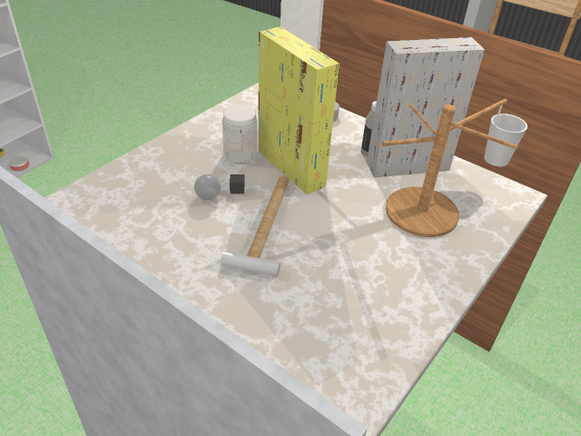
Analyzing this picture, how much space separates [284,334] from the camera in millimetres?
942

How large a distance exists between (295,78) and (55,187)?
1890 millimetres

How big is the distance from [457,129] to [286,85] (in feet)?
1.318

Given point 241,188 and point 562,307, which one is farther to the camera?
point 562,307

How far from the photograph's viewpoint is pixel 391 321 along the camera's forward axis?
3.194 ft

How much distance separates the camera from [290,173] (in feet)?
4.101

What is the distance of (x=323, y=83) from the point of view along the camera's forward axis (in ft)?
3.470

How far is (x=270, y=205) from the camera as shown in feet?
3.786

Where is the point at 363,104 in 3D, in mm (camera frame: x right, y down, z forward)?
(239, -372, 1808)

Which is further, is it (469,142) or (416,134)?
(469,142)

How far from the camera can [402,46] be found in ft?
3.636

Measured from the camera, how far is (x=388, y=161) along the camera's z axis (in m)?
1.260

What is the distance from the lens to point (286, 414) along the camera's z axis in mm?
739

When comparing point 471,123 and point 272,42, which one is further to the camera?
point 471,123

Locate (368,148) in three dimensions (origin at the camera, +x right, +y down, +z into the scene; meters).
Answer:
(0.186, -0.167, 1.329)

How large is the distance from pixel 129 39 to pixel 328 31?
252.7 centimetres

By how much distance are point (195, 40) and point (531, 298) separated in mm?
2812
